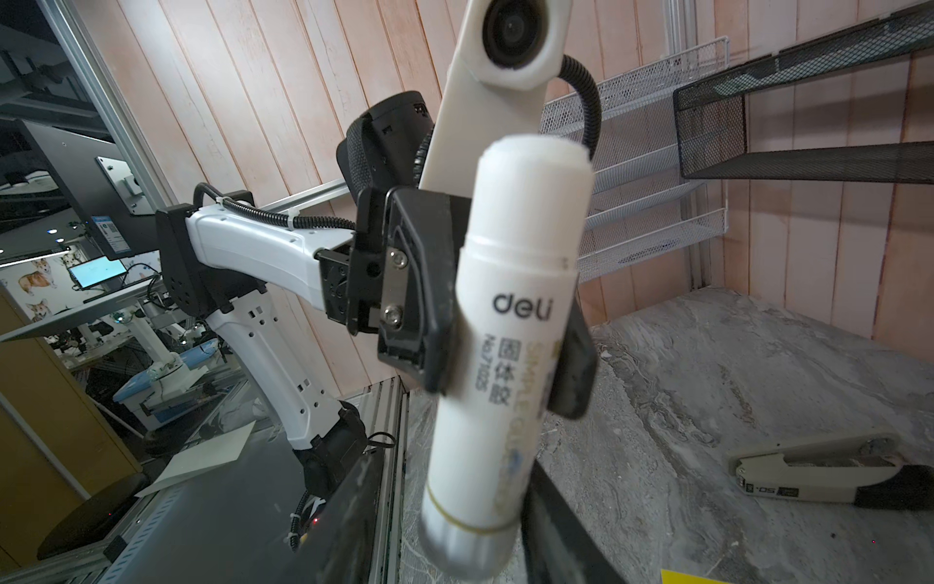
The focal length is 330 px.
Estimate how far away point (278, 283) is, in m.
0.297
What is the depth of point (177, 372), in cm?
116.9
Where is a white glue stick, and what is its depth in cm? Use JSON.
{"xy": [517, 270], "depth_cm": 5.8}
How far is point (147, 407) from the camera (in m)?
1.138
